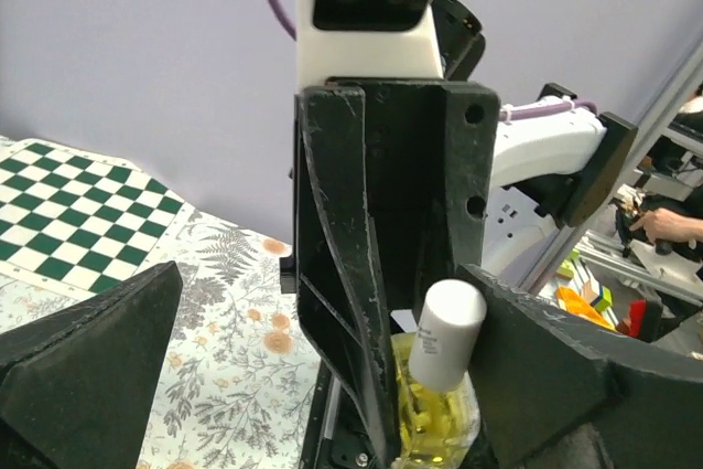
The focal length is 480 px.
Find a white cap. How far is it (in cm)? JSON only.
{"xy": [455, 304], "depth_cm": 12.1}
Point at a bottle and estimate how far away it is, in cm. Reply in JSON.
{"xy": [439, 411], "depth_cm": 13.7}
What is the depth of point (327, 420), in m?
0.569
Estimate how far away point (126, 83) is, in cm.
80.3
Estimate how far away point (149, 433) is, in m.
0.495
